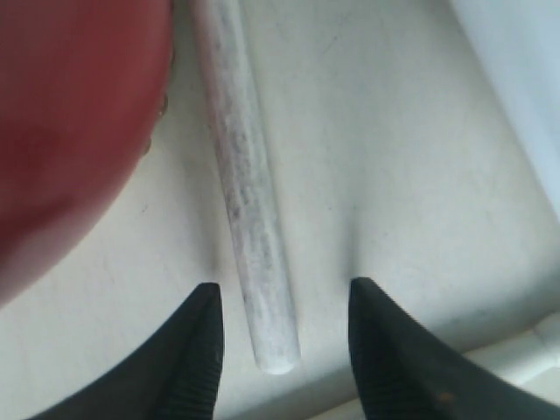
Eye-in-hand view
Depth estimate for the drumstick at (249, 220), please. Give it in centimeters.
12.3
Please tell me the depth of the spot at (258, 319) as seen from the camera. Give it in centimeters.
12.7
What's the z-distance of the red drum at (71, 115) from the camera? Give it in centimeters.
6.7
